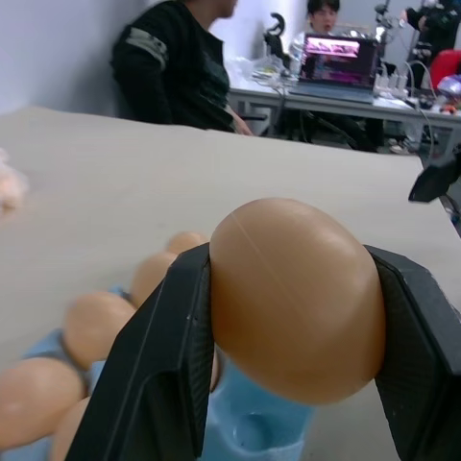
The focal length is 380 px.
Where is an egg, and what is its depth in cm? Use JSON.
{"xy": [298, 309], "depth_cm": 7.7}
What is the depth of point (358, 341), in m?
0.077
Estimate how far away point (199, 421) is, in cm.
7.2
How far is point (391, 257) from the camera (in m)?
0.088
